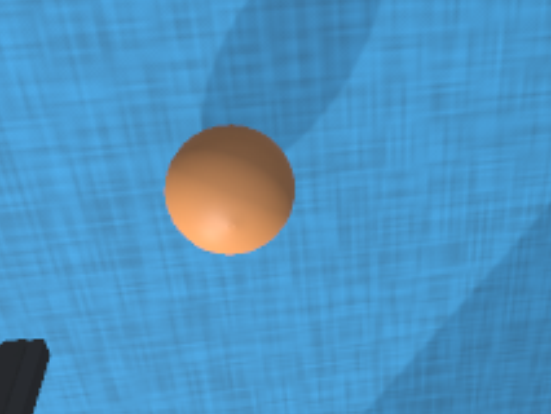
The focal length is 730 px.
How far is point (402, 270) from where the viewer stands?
27.3 centimetres

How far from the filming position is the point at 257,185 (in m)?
0.206

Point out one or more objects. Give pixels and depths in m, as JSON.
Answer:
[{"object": "ball", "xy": [228, 190], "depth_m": 0.204}]

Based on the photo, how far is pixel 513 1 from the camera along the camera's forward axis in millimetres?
217

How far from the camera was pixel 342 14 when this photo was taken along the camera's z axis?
0.709ft
